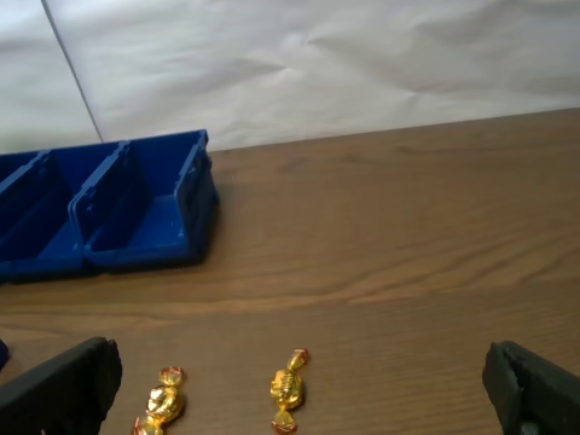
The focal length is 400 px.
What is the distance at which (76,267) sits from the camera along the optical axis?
1.247 ft

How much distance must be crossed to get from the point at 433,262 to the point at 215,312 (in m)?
0.20

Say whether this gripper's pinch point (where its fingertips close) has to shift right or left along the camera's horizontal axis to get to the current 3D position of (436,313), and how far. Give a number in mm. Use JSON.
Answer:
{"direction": "right", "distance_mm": 110}

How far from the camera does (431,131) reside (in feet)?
1.89

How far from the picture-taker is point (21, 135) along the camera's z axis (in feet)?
1.94

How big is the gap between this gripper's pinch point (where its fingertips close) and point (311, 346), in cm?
20.5

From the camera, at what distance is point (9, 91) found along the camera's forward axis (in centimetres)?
55.4

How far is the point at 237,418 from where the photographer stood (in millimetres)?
254

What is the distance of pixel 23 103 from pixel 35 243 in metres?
0.25

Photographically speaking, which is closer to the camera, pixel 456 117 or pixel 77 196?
pixel 77 196

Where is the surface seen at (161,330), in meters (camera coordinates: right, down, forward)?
(-0.105, 0.092, 0.326)

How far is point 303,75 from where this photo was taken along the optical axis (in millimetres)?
536

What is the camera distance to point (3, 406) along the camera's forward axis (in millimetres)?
67

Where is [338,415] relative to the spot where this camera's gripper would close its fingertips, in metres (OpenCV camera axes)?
(0.027, 0.093, 0.148)

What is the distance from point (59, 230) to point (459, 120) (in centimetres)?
55.5

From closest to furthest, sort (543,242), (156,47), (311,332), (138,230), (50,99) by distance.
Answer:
(311,332) < (543,242) < (138,230) < (156,47) < (50,99)

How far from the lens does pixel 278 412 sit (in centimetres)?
25.3

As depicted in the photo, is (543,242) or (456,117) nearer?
(543,242)

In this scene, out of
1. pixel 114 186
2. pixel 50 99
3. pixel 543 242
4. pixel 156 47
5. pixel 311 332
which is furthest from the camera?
pixel 50 99

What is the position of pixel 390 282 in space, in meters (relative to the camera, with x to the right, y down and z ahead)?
(0.087, 0.056, 0.337)

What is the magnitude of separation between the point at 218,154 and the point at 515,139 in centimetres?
42.2

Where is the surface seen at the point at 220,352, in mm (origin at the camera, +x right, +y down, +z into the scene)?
(-52, 102, 300)

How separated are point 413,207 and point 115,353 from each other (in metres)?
0.37

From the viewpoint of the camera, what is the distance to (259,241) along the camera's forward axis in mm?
409

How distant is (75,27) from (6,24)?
8.4 centimetres

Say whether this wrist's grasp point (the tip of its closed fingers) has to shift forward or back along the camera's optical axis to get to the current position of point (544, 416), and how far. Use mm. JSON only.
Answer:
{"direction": "back", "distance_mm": 25}
